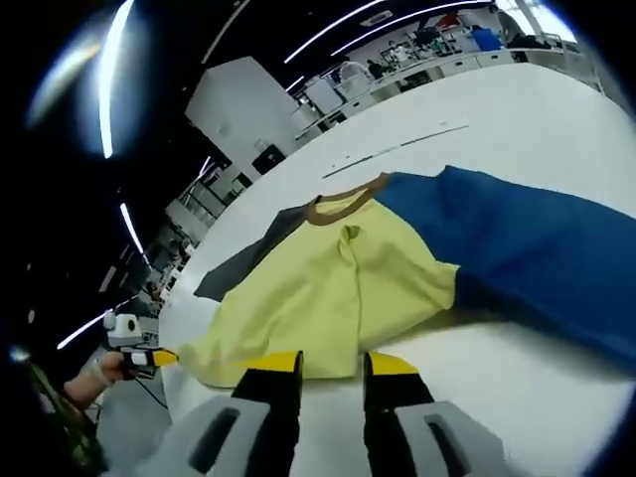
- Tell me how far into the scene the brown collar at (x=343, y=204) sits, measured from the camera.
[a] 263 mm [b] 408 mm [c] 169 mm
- [a]
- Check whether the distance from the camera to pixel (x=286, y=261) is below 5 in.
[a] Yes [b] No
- [b]
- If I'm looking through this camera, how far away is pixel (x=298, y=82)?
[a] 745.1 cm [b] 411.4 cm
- [b]
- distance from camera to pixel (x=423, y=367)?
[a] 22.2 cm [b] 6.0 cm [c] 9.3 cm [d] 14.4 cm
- [c]
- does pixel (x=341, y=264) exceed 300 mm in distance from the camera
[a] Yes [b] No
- [b]
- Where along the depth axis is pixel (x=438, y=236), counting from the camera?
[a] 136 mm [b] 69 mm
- [a]
